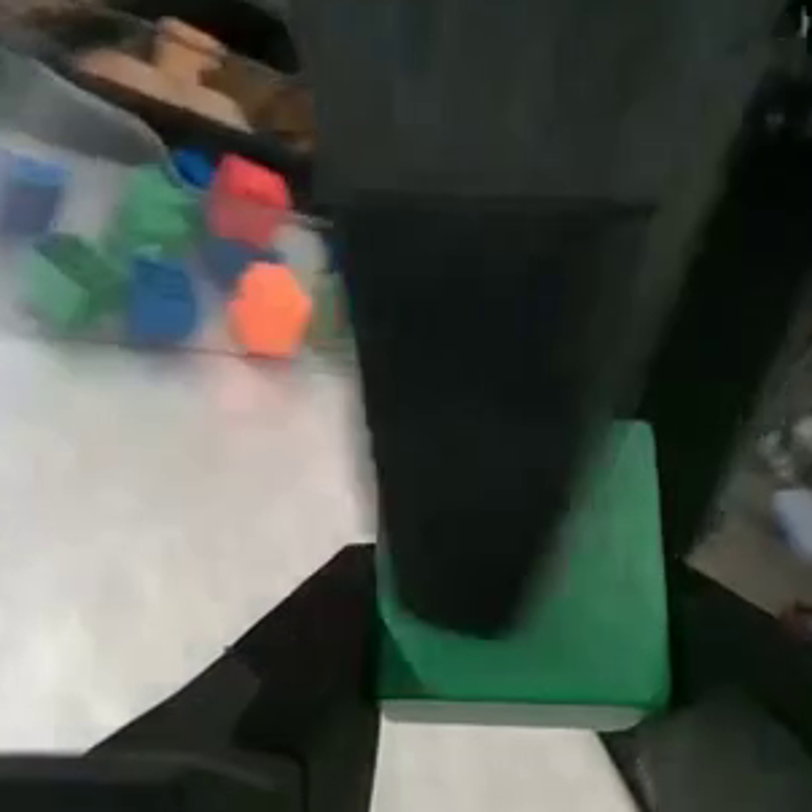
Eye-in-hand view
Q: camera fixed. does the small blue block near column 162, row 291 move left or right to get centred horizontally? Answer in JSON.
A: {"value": "right"}
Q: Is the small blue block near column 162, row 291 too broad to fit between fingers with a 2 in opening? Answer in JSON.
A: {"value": false}
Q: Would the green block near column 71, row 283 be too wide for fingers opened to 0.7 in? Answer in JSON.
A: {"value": true}
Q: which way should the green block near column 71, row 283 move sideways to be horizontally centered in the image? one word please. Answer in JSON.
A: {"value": "right"}
